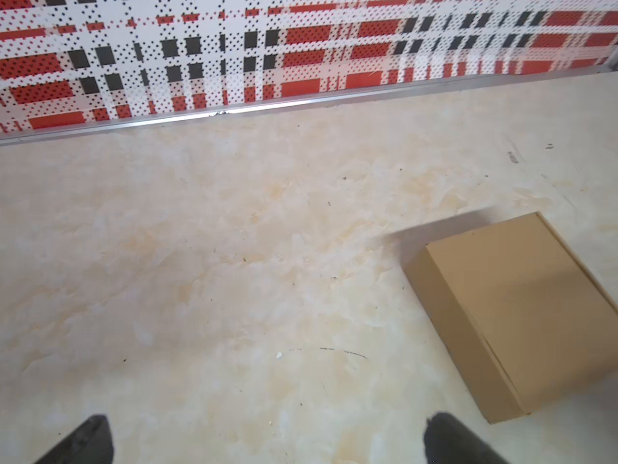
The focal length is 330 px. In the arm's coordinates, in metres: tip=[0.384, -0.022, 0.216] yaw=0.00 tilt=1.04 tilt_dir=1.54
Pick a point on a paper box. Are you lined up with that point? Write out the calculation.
Paper box: at (527, 313)
Spot straight below the gripper: (254, 461)
Error right in the picture ≈ 0.248 m
Error up in the picture ≈ 0.104 m
Picture right, in the arm's axes = (cos(yaw), sin(yaw)) = (cos(0.00), sin(0.00)) = (1.000, 0.000)
Picture up, in the arm's axes = (-sin(yaw), cos(yaw)) = (0.000, 1.000)
Move = error right × picture right + error up × picture up = 0.248 × (1.000, 0.000) + 0.104 × (0.000, 1.000) = (0.248, 0.104) m
Target = tip + move = (0.384, -0.022) + (0.248, 0.104) = (0.632, 0.082) m
Length of the move = √(0.248² + 0.104²) = 0.269 m
Lined up (within 0.02 m)? 0.269 ≥ 0.02, so no
